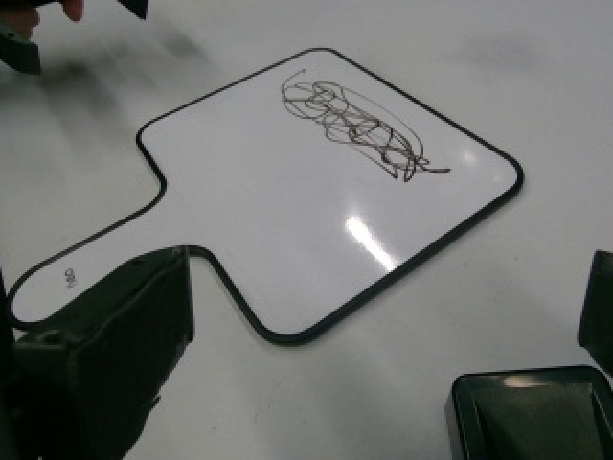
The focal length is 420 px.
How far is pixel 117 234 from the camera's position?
236 millimetres

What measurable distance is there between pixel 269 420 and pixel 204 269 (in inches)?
3.25

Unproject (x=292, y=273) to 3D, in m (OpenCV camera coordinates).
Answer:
(-0.006, 0.020, 0.198)

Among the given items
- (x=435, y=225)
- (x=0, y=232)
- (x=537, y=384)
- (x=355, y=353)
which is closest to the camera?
(x=537, y=384)

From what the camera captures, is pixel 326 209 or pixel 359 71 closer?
pixel 326 209

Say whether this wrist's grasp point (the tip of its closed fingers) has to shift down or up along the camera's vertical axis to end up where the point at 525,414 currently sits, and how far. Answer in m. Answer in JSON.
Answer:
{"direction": "down", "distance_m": 0.047}

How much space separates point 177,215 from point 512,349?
18.1 centimetres

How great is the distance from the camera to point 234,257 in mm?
210

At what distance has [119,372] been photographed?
6.8 cm

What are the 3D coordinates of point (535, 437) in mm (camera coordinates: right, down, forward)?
(67, 61, 115)

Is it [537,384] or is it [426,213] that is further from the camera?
[426,213]

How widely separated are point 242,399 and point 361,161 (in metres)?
0.139

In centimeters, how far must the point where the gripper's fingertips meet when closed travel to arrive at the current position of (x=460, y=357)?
7.7

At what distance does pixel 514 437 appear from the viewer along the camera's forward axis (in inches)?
4.57

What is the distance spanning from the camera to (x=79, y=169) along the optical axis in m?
0.285

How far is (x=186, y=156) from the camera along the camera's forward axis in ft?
0.885

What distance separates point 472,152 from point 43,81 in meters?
0.362

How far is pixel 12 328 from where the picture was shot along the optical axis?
0.214 m

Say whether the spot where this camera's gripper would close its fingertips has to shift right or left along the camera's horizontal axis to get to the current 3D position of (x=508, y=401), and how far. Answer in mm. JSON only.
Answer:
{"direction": "right", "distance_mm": 43}

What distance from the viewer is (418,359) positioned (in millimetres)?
162

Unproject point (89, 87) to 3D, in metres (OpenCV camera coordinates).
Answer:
(-0.178, -0.117, 0.356)

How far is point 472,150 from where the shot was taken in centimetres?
22.6

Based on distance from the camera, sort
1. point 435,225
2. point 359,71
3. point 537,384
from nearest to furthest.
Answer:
point 537,384, point 435,225, point 359,71

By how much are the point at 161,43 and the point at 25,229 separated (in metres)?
0.216

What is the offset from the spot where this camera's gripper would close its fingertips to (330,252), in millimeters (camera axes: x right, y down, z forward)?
(-7, 2, 90)

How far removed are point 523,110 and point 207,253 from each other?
0.204 meters
